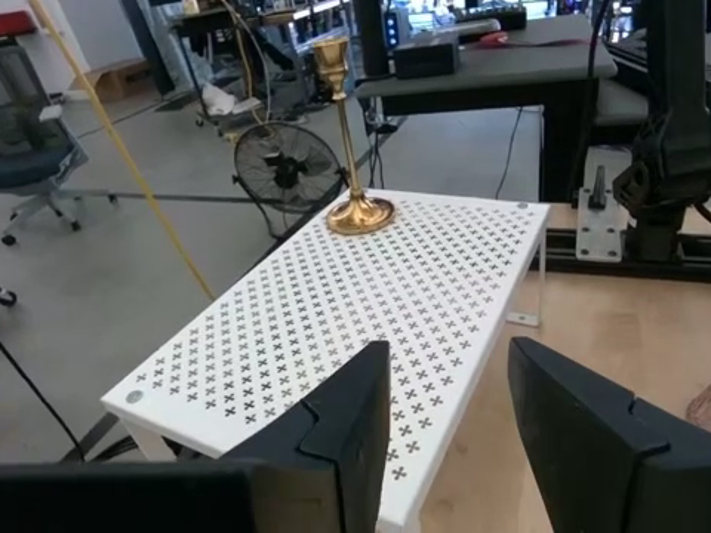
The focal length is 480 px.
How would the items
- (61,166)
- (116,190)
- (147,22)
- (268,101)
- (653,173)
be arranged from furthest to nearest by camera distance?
(147,22)
(268,101)
(116,190)
(61,166)
(653,173)

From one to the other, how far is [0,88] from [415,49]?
3.233 m

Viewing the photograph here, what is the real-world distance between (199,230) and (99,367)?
1.056 meters

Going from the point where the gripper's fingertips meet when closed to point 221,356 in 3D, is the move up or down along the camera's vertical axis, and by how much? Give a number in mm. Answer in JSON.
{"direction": "down", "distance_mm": 40}

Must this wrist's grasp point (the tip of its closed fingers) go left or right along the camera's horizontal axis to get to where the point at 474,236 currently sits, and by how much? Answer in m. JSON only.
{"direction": "right", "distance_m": 0.081}

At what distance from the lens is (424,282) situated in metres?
0.357

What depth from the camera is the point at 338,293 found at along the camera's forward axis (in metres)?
0.365

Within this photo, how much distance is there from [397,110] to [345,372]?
0.866 m

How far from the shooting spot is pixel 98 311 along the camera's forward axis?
229.3 centimetres

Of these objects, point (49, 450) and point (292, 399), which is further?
point (49, 450)

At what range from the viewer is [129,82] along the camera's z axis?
19.240 feet

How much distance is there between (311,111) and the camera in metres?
4.073

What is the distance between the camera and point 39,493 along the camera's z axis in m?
0.038

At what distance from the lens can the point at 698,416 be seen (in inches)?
13.79

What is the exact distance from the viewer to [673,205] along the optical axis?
0.476 m

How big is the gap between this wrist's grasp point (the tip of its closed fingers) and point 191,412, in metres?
0.227

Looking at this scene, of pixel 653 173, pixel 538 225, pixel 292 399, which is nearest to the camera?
pixel 292 399

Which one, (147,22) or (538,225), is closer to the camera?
(538,225)

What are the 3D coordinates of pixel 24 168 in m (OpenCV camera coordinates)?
(-1.887, -0.564, 2.921)

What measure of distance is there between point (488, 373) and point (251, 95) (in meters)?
4.401

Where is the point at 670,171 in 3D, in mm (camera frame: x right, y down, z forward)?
(308, -94, 441)

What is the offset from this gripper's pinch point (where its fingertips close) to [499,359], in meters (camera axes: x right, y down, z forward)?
(0.121, 0.071, 0.350)

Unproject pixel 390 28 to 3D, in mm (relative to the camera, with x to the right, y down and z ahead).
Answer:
(66, -438, 883)

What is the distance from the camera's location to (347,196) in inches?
19.74

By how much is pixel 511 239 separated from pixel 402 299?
11.3 cm

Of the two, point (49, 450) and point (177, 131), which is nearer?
point (49, 450)

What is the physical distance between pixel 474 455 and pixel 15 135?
368.9 centimetres
